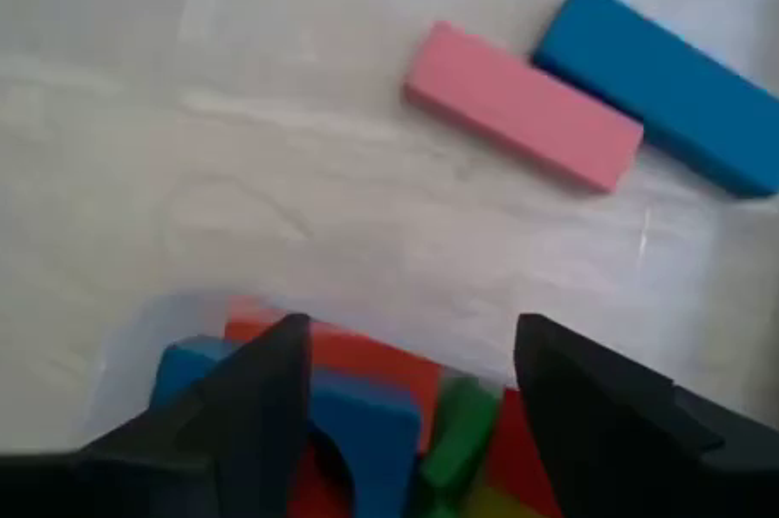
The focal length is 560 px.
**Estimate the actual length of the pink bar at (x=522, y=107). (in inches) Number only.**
3.0

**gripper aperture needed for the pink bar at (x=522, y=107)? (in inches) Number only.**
1.1

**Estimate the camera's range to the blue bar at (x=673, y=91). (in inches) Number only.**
6.9

